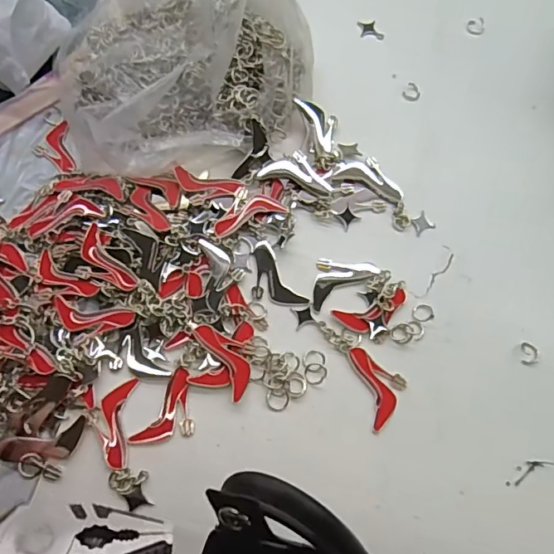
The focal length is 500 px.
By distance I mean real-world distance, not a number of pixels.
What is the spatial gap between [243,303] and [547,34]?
1.083 feet

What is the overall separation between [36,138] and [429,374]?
294mm

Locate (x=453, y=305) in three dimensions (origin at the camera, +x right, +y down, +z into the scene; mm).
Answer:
(107, 17, 307)

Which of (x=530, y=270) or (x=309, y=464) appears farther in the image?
(x=530, y=270)

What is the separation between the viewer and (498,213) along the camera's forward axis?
331mm

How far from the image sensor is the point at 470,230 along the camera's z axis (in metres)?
0.325

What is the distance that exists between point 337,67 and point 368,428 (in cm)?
25.2

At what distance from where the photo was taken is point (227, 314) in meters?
0.293

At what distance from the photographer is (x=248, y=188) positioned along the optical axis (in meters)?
0.322

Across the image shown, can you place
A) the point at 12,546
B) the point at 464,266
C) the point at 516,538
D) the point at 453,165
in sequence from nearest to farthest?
the point at 12,546 → the point at 516,538 → the point at 464,266 → the point at 453,165

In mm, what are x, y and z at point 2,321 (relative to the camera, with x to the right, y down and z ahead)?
(-152, 25, 277)

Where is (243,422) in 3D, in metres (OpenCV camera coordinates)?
(-0.018, 0.080, 0.274)

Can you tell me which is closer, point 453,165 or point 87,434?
point 87,434

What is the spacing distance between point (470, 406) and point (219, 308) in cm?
15.5

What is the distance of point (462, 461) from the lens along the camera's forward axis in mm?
275

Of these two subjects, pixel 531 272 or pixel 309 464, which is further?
pixel 531 272

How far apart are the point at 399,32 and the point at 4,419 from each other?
378mm

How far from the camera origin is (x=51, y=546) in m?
0.194

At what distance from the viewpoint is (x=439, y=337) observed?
30.0cm

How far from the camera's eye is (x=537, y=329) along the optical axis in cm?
30.1

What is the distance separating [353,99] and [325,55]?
0.042 meters

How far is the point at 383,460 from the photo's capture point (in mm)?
271

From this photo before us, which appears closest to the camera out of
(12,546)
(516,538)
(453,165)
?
(12,546)
